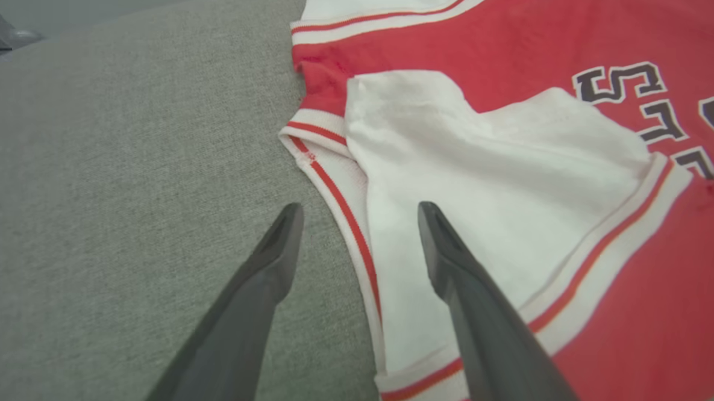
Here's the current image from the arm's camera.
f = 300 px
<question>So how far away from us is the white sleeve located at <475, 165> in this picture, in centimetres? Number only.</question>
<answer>13.4</answer>
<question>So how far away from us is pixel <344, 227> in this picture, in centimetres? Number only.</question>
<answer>12.8</answer>
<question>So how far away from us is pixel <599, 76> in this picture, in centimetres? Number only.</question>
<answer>16.2</answer>
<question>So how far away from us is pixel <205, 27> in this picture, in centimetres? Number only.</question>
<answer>18.8</answer>
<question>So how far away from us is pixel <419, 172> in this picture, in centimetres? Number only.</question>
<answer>13.7</answer>
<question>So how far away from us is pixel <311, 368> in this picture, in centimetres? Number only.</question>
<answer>11.0</answer>
